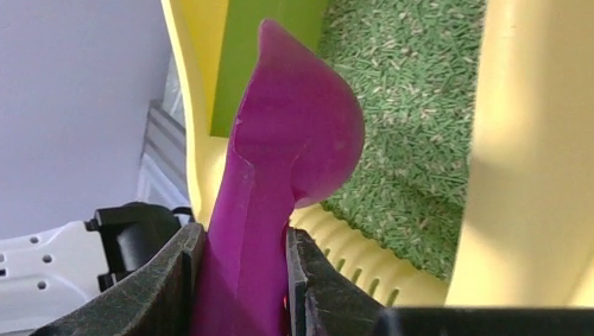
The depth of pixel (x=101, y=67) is 0.609 m.
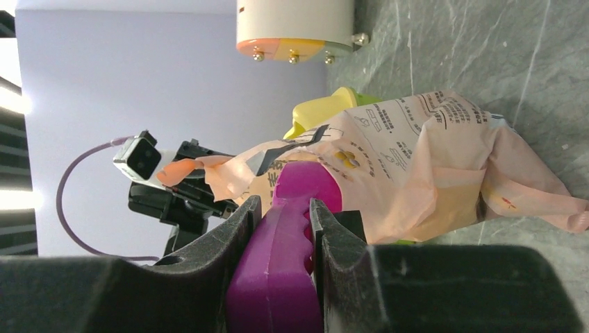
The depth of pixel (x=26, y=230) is 2.427 m.
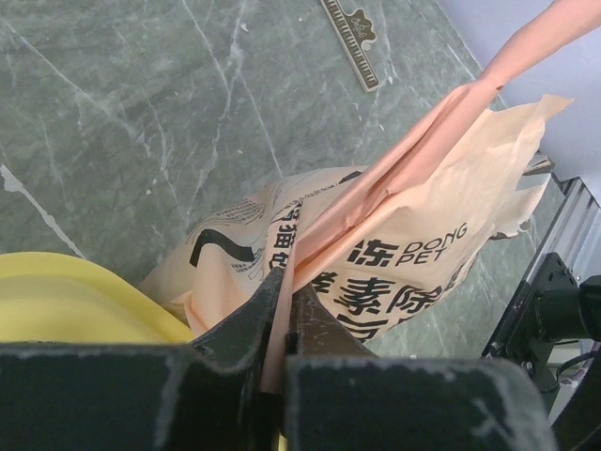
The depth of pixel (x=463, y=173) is 0.131 m.
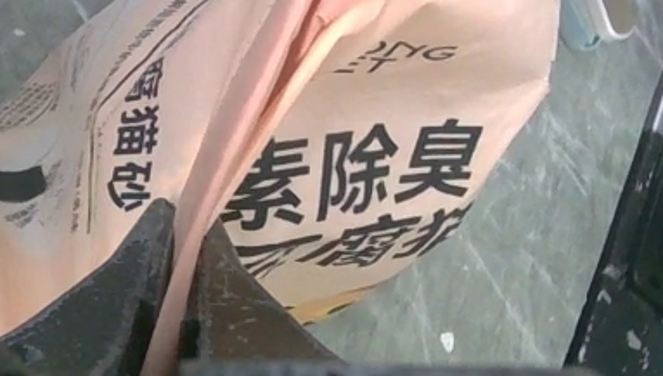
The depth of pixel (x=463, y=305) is 0.431 m.
